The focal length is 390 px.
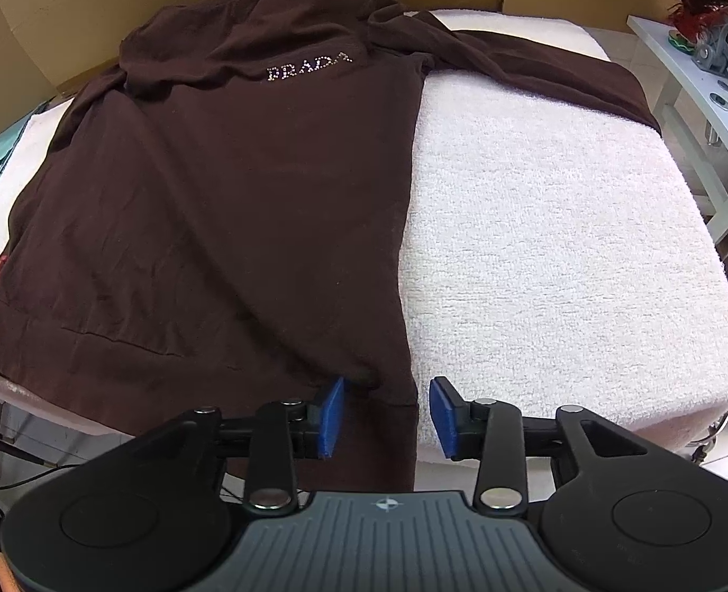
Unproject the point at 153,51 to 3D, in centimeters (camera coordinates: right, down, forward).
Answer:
(-22.3, -25.2, 31.0)

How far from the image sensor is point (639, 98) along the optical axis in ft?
0.794

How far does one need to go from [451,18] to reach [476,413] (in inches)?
15.37

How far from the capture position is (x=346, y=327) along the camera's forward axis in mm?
156

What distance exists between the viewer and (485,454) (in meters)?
0.069

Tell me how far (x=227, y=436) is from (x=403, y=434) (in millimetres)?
72

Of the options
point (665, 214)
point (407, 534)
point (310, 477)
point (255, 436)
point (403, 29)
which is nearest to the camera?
point (407, 534)

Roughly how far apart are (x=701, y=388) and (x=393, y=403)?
15.5 cm

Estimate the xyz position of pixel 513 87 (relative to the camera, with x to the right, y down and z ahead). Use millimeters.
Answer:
(113, -162, 259)

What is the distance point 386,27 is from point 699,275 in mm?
292

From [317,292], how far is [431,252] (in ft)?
0.210

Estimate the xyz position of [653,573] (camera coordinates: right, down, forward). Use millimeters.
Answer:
(38, 37, 32)

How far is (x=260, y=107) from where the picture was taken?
259mm

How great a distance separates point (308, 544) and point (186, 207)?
0.194m

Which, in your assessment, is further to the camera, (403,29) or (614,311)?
(403,29)

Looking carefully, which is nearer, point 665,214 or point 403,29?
point 665,214

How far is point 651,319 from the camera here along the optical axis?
0.160 meters

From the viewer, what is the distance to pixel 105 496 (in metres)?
0.051

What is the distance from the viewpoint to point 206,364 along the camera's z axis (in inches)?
6.32

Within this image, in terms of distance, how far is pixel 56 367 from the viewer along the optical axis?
17.1 cm

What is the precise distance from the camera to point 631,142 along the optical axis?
221 mm

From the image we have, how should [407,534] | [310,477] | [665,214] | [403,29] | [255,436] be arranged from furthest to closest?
[403,29] > [665,214] > [310,477] > [255,436] > [407,534]

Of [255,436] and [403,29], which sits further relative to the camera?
[403,29]
